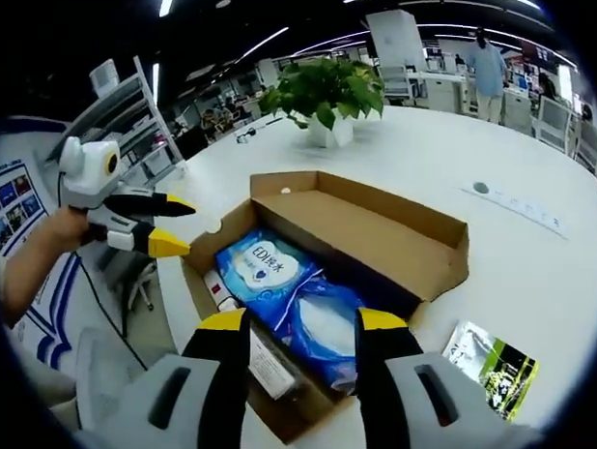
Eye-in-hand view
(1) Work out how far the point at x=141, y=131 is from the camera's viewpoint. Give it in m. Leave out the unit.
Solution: 1.403
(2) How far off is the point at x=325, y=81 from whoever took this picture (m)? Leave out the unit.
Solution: 0.433
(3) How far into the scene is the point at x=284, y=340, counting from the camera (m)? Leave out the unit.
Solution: 0.183
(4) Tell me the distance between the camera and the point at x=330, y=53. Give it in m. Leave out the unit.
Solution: 4.328
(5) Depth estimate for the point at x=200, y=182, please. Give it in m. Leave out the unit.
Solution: 0.788
